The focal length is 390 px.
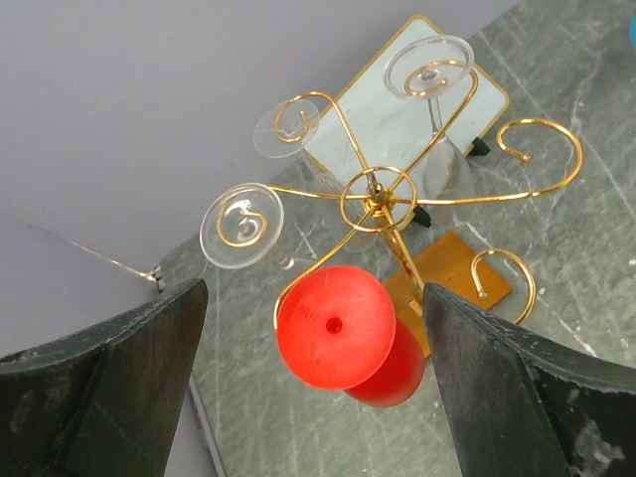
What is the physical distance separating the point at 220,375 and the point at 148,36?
501 millimetres

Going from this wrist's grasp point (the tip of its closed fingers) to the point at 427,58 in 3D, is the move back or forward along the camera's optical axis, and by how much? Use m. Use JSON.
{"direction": "forward", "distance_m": 0.164}

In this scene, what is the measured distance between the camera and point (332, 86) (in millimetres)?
676

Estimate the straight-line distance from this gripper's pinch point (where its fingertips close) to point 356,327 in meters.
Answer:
0.090

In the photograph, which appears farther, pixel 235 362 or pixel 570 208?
pixel 235 362

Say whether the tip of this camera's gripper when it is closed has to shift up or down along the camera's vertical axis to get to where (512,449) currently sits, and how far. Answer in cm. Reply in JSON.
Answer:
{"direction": "down", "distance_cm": 2.5}

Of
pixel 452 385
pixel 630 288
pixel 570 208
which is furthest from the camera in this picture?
pixel 570 208

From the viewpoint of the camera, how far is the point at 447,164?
39.0 cm

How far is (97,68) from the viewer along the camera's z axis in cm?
48.5

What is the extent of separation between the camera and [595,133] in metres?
0.573

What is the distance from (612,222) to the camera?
1.688 feet

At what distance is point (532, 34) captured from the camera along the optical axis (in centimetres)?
68.7

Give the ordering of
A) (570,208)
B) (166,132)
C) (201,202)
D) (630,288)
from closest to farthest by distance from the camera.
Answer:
(630,288) < (570,208) < (166,132) < (201,202)

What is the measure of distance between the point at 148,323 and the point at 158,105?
0.538 metres

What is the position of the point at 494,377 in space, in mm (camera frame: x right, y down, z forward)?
(41, 31, 89)

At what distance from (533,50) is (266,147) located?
1.992ft

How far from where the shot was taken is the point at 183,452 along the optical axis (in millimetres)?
562

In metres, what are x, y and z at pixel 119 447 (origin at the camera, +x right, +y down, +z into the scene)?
(-0.044, 0.046, 0.086)

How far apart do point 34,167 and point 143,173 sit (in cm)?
14.5

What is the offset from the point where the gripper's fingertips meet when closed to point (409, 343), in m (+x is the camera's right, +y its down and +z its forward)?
(0.073, 0.063, 0.161)

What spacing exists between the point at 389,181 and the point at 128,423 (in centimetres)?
54.1

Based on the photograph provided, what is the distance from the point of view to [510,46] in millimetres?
695

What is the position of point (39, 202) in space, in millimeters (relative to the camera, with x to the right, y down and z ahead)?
(-413, -58, 572)

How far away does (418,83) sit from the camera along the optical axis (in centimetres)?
30.8

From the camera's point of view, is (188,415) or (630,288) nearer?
(630,288)

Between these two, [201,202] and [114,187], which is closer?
[114,187]

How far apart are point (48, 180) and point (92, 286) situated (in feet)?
0.583
